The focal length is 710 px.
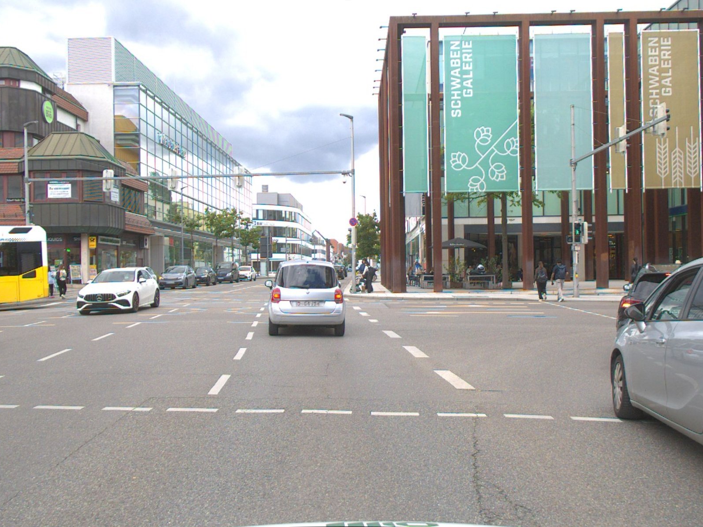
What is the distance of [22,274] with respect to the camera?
28653mm

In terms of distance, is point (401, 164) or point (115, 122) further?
point (115, 122)

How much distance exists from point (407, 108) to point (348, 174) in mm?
4215

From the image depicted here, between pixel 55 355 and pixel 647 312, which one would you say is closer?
pixel 647 312

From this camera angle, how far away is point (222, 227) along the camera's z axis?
2964 inches

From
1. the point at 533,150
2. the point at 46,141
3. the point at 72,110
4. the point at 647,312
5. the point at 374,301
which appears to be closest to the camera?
the point at 647,312

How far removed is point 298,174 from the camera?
35.1 m

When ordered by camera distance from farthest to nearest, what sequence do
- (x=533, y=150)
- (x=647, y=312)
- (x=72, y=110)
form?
(x=72, y=110) → (x=533, y=150) → (x=647, y=312)

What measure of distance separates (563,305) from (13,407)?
22.2 meters

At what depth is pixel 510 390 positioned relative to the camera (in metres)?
8.91

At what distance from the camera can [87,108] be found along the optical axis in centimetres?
6223

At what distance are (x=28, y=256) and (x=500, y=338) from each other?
71.3 feet

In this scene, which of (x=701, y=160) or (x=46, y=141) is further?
(x=46, y=141)

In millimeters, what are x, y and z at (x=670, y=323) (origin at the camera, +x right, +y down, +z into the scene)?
(2891, 520, 6451)

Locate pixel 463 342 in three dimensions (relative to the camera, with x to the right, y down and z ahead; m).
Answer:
(2.22, 1.49, 14.13)

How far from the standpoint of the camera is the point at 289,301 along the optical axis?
14.5 metres

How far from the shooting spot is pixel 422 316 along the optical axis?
67.5ft

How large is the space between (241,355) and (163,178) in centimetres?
2507

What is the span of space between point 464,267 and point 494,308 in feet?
59.2

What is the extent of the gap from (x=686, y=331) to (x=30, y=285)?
91.8 feet

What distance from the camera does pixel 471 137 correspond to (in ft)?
113

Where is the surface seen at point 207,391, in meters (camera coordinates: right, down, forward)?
(-1.71, 1.44, 8.39)

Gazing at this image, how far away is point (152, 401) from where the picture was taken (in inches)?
312
